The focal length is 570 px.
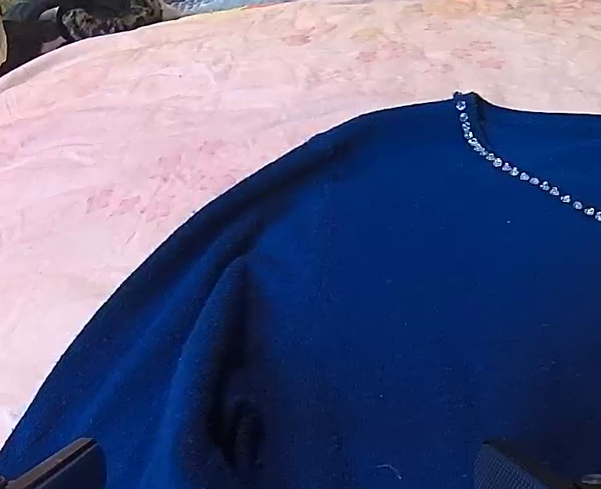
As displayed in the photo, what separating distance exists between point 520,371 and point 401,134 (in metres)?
0.17

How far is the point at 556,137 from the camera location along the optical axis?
0.32m

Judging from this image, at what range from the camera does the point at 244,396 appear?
203 millimetres

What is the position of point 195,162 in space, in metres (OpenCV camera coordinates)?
(-0.068, -0.054, 0.368)

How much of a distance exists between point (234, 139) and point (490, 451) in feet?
0.99

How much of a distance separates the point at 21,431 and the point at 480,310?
7.61 inches

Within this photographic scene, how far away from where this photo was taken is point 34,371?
0.24m

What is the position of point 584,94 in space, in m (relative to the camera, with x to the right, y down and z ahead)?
(0.209, -0.115, 0.378)

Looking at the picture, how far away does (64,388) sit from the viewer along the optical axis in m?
0.22

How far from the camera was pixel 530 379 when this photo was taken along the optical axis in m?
0.19

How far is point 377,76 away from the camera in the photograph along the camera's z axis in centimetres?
43.9

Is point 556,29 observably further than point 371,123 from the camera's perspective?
Yes

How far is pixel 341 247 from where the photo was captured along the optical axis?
266 millimetres

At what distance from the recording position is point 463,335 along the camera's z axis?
0.21m

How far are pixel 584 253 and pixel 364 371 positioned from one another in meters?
0.12

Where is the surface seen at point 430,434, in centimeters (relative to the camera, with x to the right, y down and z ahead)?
(4.5, 6.4, 18.4)

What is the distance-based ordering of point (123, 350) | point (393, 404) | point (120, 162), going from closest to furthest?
point (393, 404) → point (123, 350) → point (120, 162)

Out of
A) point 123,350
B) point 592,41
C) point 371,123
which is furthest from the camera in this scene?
point 592,41

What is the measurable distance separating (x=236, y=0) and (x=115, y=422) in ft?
2.53

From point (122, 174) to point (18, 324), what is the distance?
0.14 metres

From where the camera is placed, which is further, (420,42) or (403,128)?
(420,42)

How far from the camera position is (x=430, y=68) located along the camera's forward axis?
1.443 feet

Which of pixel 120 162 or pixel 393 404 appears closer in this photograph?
pixel 393 404
